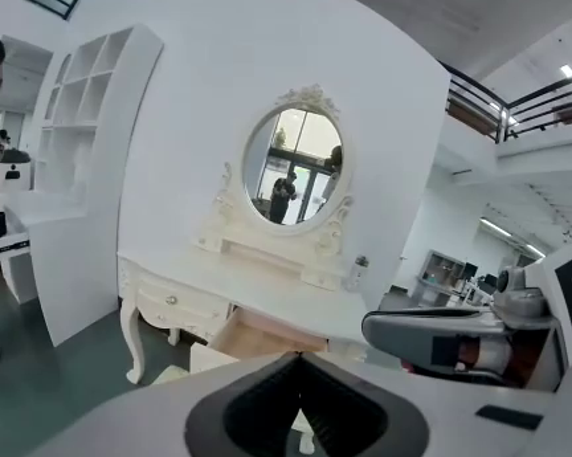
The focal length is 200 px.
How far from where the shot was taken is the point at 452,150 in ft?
8.109

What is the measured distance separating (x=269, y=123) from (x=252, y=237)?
1.802 ft

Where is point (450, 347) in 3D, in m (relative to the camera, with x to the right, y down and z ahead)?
(0.095, 0.066, 0.081)

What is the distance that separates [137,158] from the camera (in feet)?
3.419

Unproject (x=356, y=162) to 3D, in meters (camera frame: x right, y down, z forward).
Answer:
(0.316, -0.306, 0.866)

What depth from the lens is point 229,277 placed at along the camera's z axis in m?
0.688

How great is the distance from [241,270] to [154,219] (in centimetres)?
68.1

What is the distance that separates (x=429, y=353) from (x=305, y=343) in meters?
0.613

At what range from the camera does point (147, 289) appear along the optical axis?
600mm

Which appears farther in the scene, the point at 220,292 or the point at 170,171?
the point at 170,171

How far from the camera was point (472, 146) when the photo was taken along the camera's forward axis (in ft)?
7.528

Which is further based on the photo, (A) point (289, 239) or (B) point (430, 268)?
(B) point (430, 268)

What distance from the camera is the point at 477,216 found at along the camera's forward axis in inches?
131.22

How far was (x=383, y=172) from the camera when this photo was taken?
0.860 metres

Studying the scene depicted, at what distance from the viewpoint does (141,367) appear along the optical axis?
722mm

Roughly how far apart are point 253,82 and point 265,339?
3.707ft

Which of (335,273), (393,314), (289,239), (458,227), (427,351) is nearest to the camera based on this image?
(427,351)

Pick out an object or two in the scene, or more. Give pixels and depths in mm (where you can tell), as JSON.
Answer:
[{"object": "oval mirror", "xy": [294, 168]}, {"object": "drawer", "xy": [264, 341], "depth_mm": 583}]
